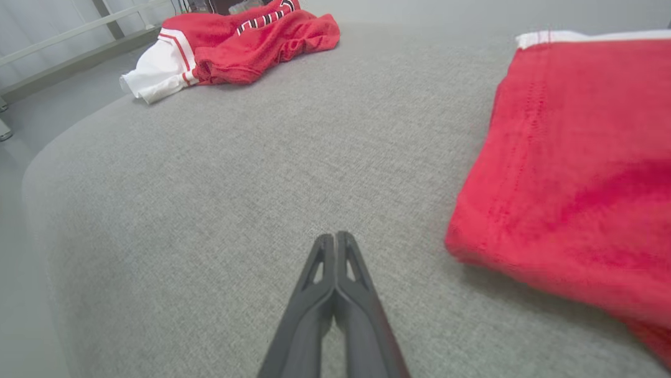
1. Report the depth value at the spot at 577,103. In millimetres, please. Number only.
127
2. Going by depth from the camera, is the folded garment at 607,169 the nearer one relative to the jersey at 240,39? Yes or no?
Yes.
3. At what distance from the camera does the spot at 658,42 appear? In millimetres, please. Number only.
135
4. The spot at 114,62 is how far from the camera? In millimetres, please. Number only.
2303
